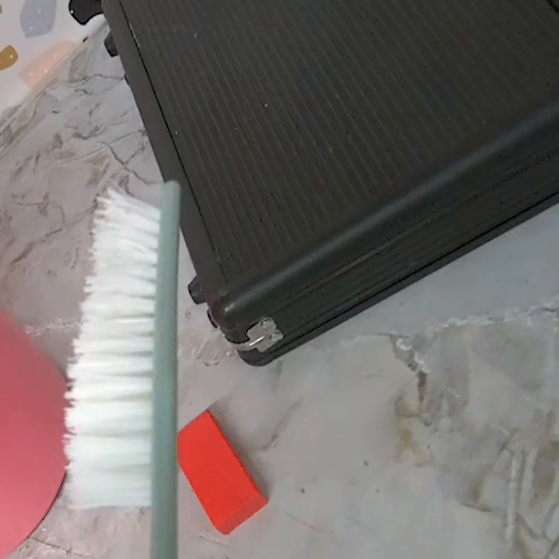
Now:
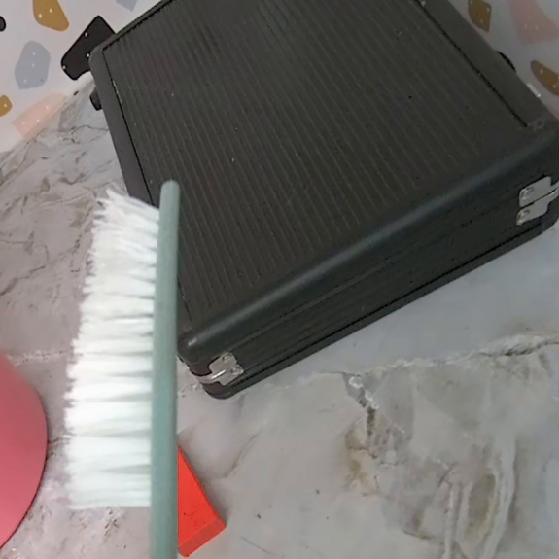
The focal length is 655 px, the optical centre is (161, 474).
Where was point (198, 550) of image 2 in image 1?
[239, 528]
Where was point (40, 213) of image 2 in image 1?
[53, 171]
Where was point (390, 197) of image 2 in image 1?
[445, 140]
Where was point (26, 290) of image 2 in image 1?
[43, 255]
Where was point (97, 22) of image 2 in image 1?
out of view
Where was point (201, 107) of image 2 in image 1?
[228, 48]
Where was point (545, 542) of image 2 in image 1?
out of view
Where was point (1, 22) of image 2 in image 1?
out of view
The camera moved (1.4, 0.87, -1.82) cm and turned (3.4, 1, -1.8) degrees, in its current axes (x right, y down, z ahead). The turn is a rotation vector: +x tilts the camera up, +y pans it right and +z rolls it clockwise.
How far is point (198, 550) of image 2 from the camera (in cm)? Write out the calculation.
In image 1: (239, 528)
Lens distortion: small
Corrected for the turn = (239, 528) rotated by (-3.4, -1, 1.8) degrees = (226, 569)
Disparity in x = 226 - 198 = 28 px
Pixels from centre = 226 - 161 = 65 px
Depth = (focal length * move right - pixels from centre * move ahead) / disparity = (655 * 1.4 - 65 * (-1.82)) / 28 = (917 - (-118.3)) / 28 = 1035.3 / 28 = 37.0 cm
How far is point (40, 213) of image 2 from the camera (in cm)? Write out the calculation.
In image 1: (53, 171)
Lens distortion: small, but non-square pixels can throw off triangulation
Depth ≈ 56.1 cm
